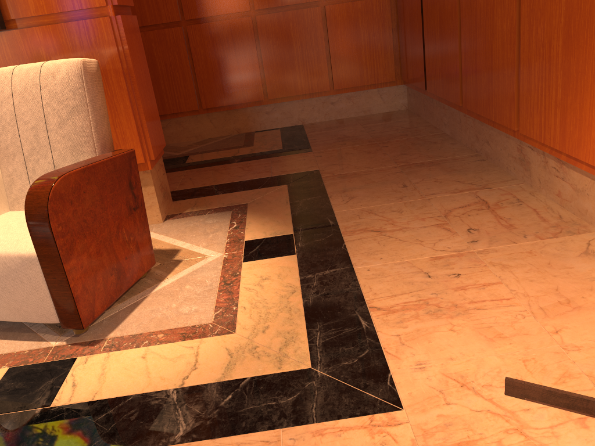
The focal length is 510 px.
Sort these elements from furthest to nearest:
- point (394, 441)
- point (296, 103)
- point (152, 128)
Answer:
point (296, 103), point (152, 128), point (394, 441)

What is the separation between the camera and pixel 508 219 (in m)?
2.36

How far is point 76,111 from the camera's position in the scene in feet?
6.81

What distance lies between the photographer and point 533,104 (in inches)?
96.0

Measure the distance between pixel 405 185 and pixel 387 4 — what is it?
2384mm

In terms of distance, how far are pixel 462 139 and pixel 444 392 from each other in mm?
2550

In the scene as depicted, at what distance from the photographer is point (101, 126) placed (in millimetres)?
2131

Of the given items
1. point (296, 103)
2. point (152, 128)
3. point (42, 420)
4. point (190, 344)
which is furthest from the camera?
point (296, 103)

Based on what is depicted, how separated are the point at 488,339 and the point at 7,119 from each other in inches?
80.6

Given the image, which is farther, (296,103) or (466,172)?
(296,103)

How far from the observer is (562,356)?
1464 mm

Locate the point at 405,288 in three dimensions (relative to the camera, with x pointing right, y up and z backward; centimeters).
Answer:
(40, -32, -192)

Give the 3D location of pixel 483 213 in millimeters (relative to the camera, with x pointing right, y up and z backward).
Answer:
(889, -55, -2457)

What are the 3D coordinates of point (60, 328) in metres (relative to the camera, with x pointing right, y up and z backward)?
(-0.92, -0.49, -1.99)

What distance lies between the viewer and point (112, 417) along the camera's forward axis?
1.48 metres

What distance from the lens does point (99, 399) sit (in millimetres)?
1565

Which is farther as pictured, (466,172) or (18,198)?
(466,172)

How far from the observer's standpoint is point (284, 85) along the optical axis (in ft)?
15.9

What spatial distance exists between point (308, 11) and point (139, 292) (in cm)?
331

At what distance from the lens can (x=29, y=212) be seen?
1.75 metres

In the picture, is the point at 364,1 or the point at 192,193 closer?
the point at 192,193

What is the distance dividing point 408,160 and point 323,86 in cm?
172

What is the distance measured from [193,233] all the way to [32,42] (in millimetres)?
1235
